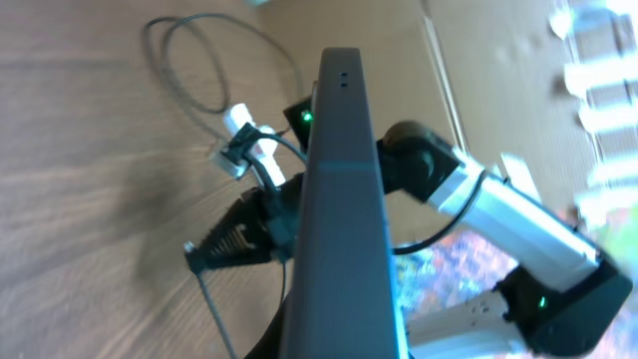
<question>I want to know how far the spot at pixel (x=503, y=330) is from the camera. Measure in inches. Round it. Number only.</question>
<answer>14</answer>
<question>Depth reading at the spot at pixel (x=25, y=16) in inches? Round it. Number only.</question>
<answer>12</answer>
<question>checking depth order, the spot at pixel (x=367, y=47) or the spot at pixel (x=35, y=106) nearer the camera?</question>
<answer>spot at pixel (x=35, y=106)</answer>
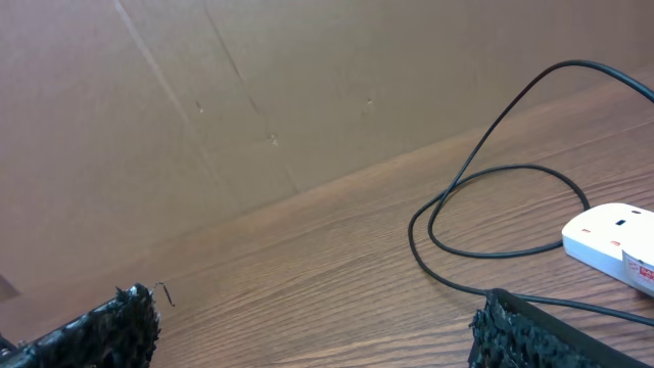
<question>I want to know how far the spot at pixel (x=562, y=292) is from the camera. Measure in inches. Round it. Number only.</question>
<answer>10</answer>
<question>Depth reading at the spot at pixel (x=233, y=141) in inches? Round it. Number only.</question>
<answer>25</answer>
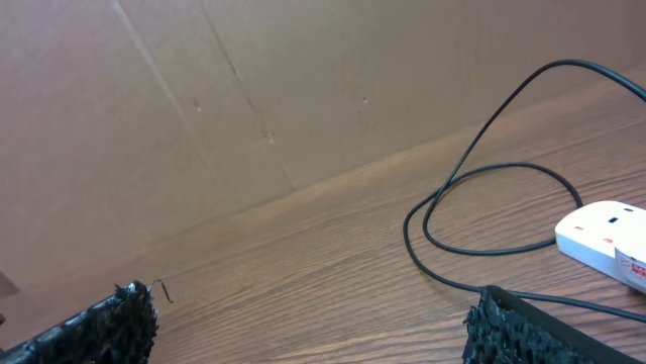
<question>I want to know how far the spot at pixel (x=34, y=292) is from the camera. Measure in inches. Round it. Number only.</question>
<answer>32</answer>
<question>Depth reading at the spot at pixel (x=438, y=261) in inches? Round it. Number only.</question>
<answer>14</answer>
